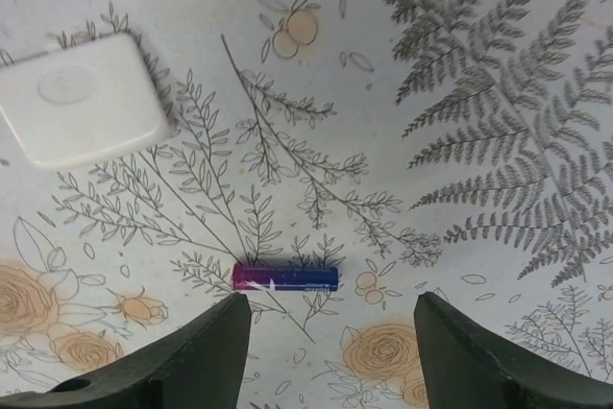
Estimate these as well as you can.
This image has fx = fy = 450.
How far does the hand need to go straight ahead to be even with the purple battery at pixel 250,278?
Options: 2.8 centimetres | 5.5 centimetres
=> 2.8 centimetres
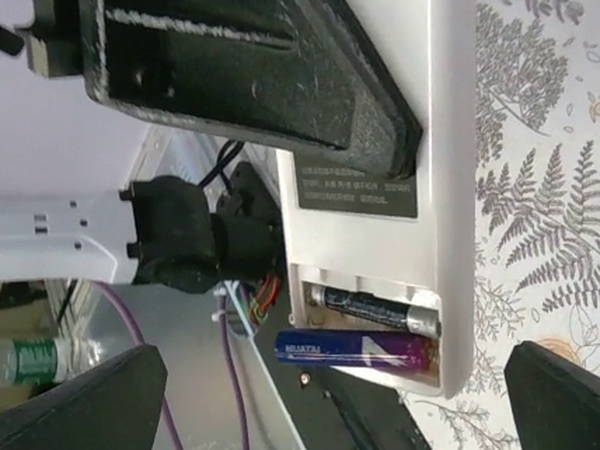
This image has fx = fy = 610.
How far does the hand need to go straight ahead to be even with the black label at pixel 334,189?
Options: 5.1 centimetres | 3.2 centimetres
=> 3.2 centimetres
